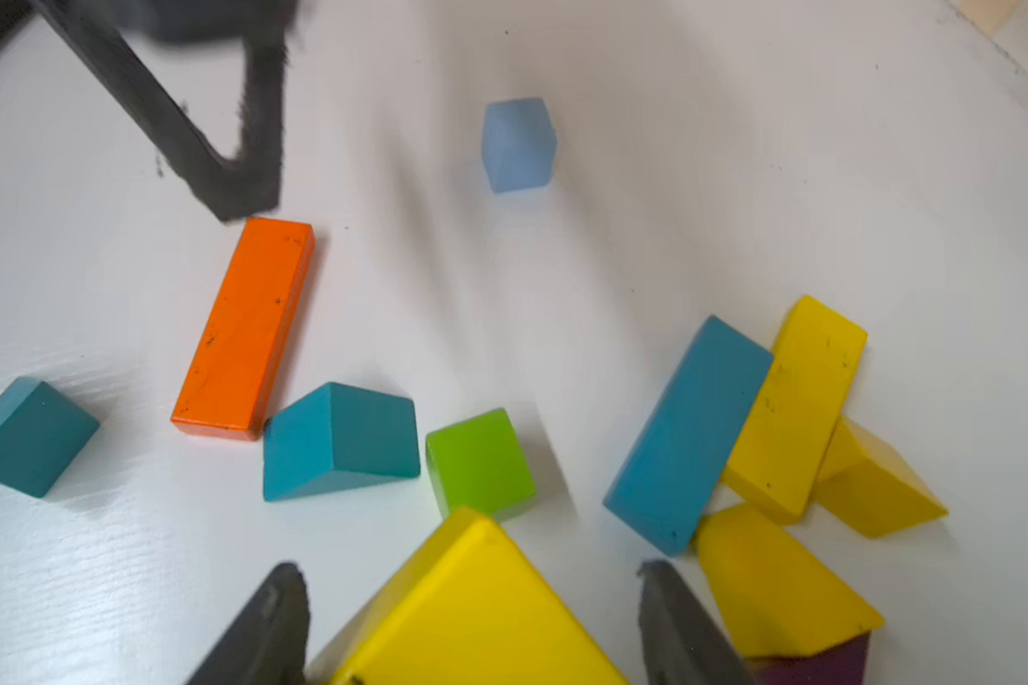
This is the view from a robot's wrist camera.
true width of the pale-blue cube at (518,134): 4 centimetres
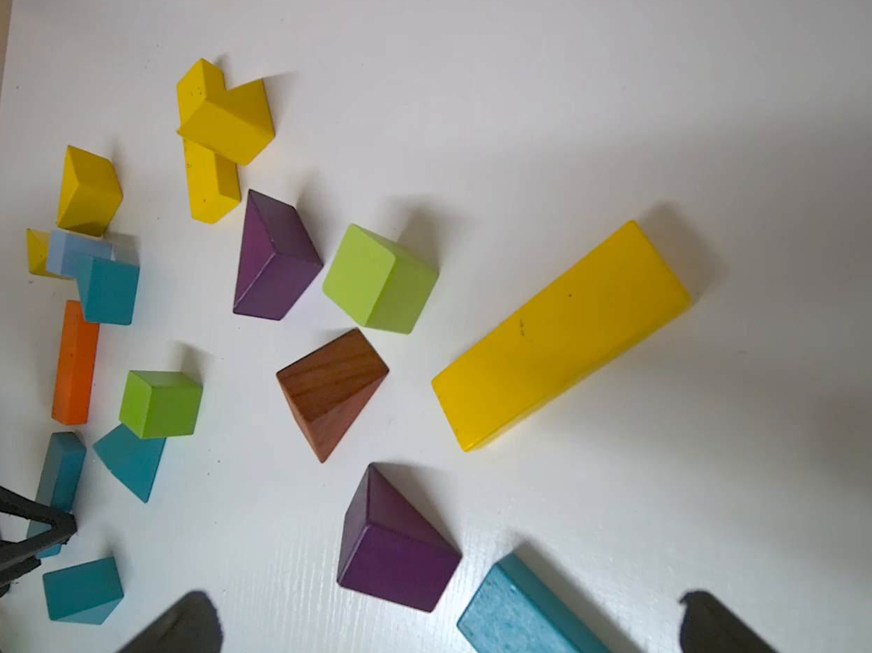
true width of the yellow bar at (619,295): 3 centimetres
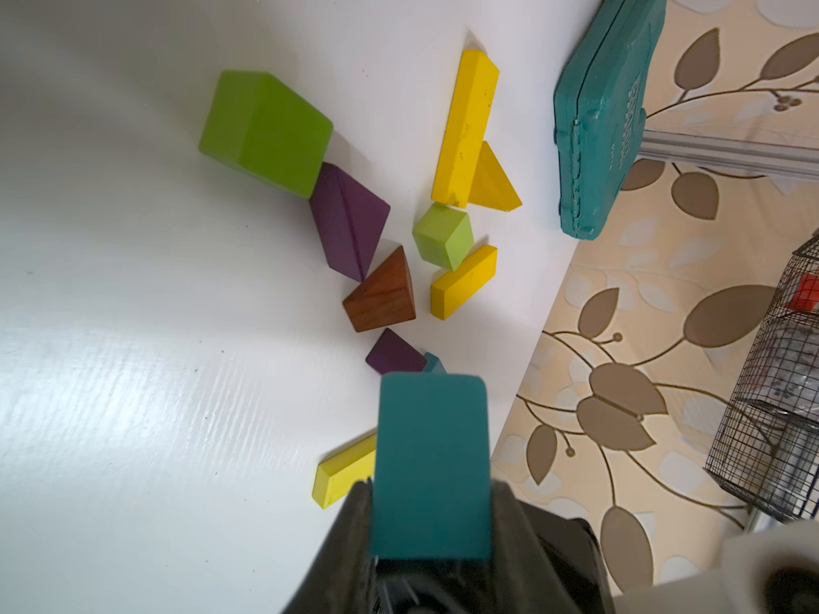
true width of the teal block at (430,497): 3 centimetres
